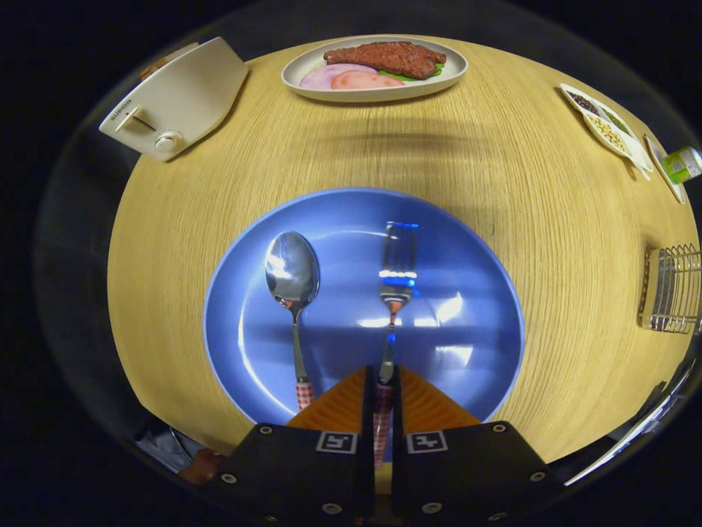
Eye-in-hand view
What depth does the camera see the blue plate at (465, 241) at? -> 13.3 centimetres.
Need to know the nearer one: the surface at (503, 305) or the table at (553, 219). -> The surface at (503, 305).
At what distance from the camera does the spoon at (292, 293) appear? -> 16.9 centimetres.
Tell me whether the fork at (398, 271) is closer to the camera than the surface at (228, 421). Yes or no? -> Yes.
